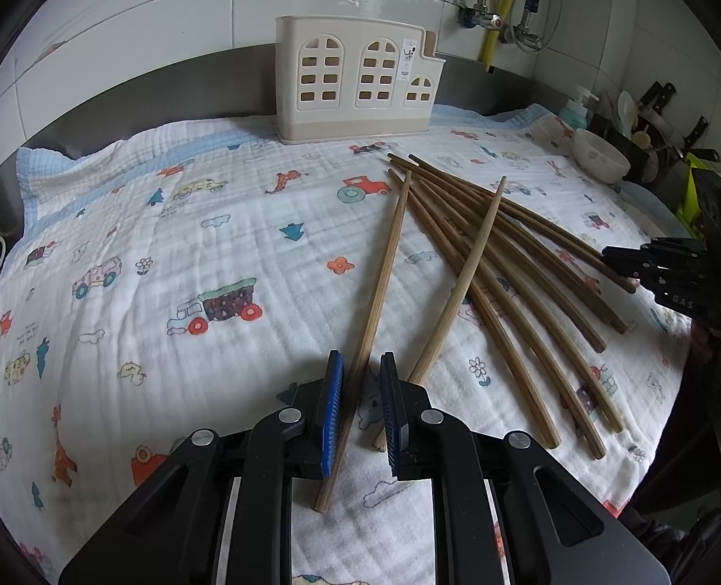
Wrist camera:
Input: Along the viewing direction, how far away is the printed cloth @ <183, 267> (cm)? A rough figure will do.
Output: about 15 centimeters
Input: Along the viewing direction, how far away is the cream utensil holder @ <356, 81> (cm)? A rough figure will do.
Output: about 23 centimeters
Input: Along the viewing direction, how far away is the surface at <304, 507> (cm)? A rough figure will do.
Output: about 9 centimeters
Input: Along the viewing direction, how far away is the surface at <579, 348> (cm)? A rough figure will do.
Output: about 14 centimeters
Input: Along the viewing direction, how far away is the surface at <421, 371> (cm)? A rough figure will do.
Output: about 12 centimeters
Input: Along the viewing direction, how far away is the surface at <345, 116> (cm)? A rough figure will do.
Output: about 26 centimeters
